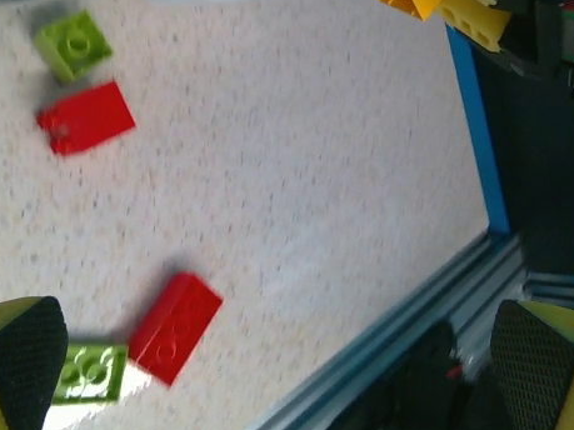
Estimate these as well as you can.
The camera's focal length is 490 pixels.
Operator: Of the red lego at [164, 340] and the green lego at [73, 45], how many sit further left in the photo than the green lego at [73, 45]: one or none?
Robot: none
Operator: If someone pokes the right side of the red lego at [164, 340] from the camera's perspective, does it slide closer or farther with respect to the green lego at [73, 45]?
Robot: closer
